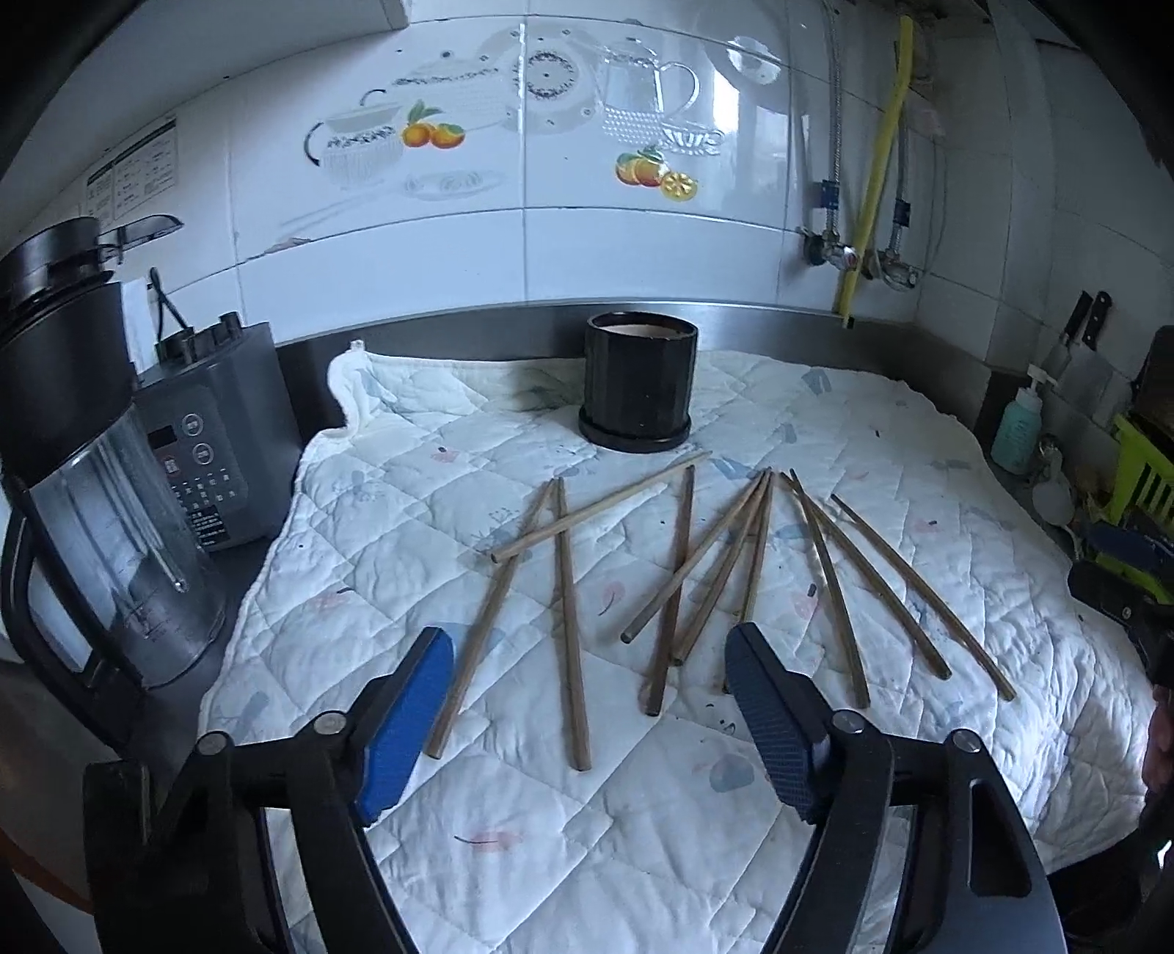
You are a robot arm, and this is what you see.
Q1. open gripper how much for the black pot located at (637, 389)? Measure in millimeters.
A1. Approx. 97 millimeters

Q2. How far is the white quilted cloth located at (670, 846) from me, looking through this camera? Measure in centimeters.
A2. Approx. 15.1 centimeters

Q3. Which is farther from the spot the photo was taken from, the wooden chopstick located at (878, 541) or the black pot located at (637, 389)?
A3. The black pot

